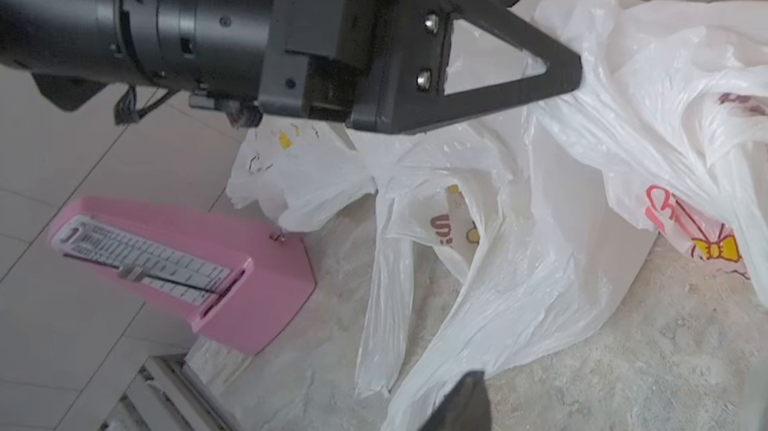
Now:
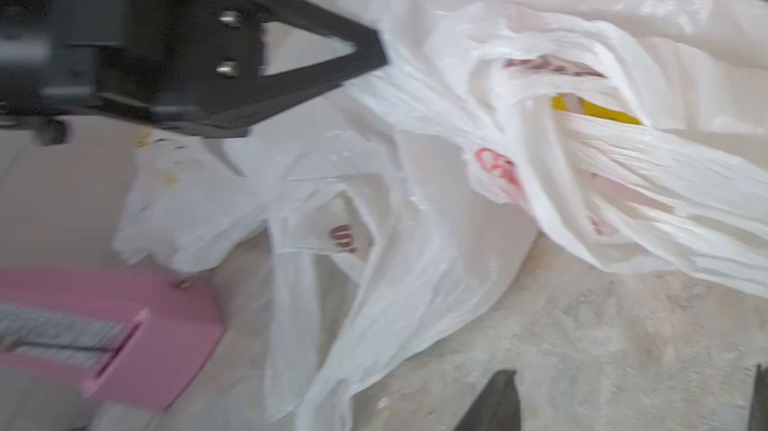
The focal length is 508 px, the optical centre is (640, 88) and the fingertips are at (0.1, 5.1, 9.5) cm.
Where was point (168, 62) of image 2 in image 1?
[368, 67]
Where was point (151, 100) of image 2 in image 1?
[348, 107]
